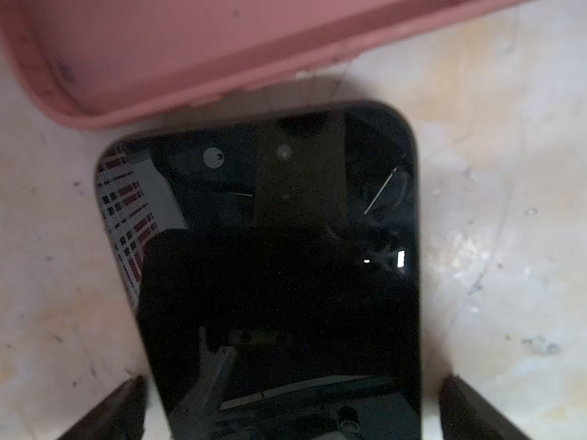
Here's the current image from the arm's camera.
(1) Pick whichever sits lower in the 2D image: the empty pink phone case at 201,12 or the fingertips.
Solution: the fingertips
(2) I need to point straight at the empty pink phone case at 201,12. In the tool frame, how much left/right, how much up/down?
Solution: left: 1.9 centimetres, up: 9.4 centimetres
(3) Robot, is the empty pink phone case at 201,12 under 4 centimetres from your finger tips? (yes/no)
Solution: no
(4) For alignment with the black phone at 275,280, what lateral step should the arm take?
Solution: left: 0.4 centimetres
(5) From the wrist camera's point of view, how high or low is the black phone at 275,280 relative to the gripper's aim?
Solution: up: 3.8 centimetres
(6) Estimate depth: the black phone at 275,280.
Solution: about 8.0 centimetres
